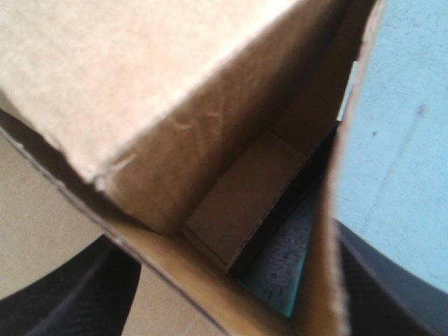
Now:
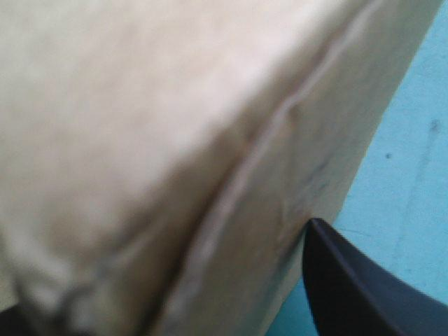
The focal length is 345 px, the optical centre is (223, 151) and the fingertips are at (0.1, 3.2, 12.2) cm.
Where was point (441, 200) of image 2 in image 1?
[415, 176]
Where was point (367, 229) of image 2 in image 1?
[346, 195]
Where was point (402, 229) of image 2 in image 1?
[377, 198]
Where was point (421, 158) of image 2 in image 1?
[404, 138]
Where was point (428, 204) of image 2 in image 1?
[403, 178]
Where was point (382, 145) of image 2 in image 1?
[370, 124]
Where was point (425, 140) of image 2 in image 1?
[410, 122]
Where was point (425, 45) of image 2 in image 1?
[426, 32]
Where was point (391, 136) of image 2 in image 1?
[380, 116]
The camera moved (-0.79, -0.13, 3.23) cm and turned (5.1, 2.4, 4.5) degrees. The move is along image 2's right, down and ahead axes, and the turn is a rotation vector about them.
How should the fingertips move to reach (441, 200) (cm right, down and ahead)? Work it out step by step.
Same point in image 1: (415, 176)
Lens distortion: small
Corrected for the turn = (415, 176) rotated by (-5.1, -2.4, -4.5) degrees = (401, 192)
Parallax in x = 401 - 441 = -40 px
Pixels from centre = 401 - 223 = 178 px
Depth = (focal length * move right - pixels from centre * move ahead) / parallax = (345 * (-0.79) - 178 * 3.23) / (-40) = (-272.55 - 574.94) / (-40) = -847.49 / (-40) = 21.2 cm
Right of the camera ≈ 13.2 cm
Down from the camera ≈ 3.0 cm
From the fingertips = (right, down, depth) - fingertips = (13.2, 3.0, 21.2) - (0.1, 3.2, 12.2) = (13.1, -0.2, 9.0) cm
Would the fingertips close on that exact spot? no
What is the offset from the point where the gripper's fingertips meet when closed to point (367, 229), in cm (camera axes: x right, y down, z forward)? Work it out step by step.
Same point in image 1: (346, 195)
Lens distortion: small
Corrected for the turn = (346, 195) rotated by (-5.1, -2.4, -4.5) degrees = (336, 216)
Parallax in x = 336 - 367 = -31 px
Pixels from centre = 336 - 223 = 113 px
Depth = (focal length * move right - pixels from centre * move ahead) / parallax = (345 * (-0.79) - 113 * 3.23) / (-31) = (-272.55 - 364.99) / (-31) = -637.54 / (-31) = 20.6 cm
Right of the camera = (x - centre x) * depth / focal length = (367 - 223) * 20.6 / 345 = 8.6 cm
Down from the camera = (y - centre y) * depth / focal length = (229 - 151) * 20.6 / 345 = 4.7 cm
From the fingertips = (right, down, depth) - fingertips = (8.6, 4.7, 20.6) - (0.1, 3.2, 12.2) = (8.5, 1.5, 8.4) cm
Would the fingertips close on that exact spot? no
